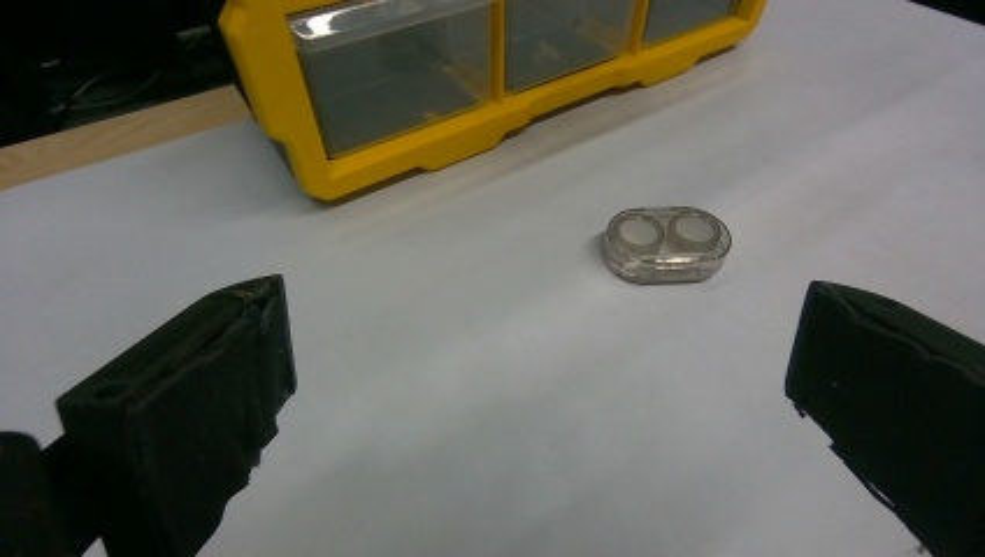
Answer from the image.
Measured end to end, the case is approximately 65 millimetres.
